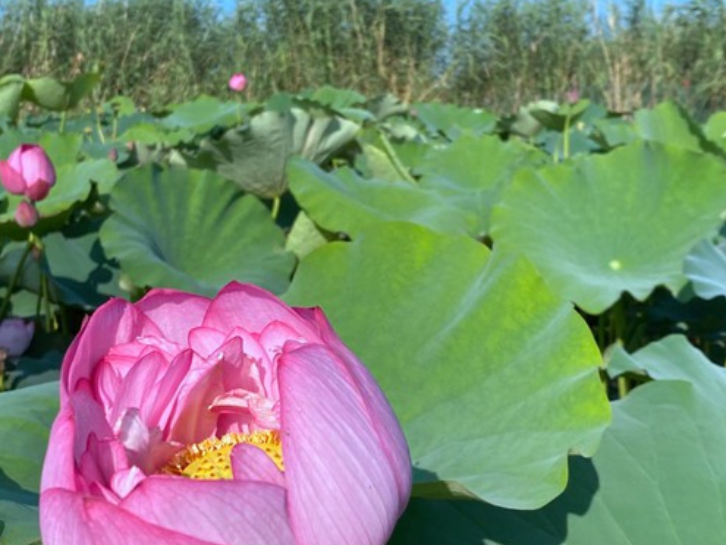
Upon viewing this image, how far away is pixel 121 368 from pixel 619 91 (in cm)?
679

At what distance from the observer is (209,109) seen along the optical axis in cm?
416

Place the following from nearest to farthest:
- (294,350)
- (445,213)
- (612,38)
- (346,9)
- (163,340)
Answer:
(294,350) < (163,340) < (445,213) < (612,38) < (346,9)

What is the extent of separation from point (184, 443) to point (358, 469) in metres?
0.12

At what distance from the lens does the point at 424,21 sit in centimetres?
958

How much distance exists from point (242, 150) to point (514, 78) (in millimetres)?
7490

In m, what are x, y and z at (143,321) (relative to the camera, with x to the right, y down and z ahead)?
(-0.11, 0.03, 0.50)

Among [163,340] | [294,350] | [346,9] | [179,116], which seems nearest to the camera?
[294,350]

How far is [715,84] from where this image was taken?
663 cm

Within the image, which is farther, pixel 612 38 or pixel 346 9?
pixel 346 9

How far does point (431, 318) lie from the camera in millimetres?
747

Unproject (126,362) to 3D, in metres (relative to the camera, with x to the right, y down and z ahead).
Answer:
(-0.12, 0.04, 0.47)

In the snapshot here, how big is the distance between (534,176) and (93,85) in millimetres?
1986

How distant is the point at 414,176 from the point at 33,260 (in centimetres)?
100

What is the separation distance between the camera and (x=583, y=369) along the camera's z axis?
24.8 inches

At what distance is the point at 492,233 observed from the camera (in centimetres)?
142

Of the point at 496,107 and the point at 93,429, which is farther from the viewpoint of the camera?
the point at 496,107

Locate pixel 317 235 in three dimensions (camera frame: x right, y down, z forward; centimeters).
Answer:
(-8, -6, 166)

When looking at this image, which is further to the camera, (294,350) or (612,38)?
(612,38)

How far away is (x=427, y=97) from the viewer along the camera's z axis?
8.84 meters

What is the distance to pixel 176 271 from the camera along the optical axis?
4.64ft

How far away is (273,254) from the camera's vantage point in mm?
1595

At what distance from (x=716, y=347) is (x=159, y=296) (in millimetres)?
1601
